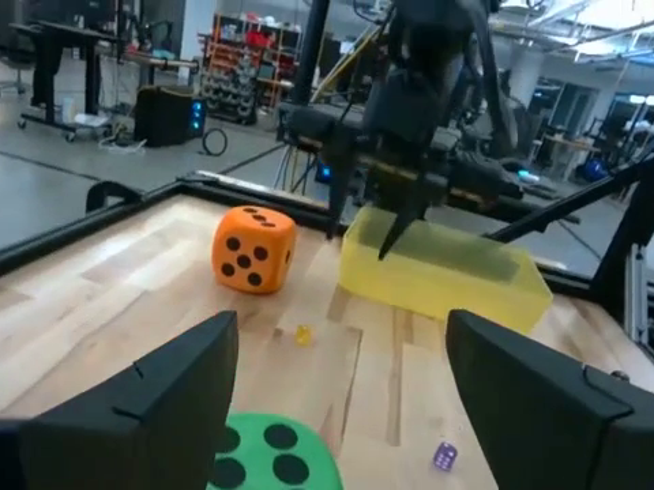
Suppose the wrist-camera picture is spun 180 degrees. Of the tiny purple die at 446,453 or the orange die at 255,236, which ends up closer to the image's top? The tiny purple die
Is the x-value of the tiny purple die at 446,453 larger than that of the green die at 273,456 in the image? Yes
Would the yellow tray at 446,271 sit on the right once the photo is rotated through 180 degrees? No
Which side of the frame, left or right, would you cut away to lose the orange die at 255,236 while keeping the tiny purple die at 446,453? Left
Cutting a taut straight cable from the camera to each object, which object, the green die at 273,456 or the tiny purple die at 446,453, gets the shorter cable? The green die
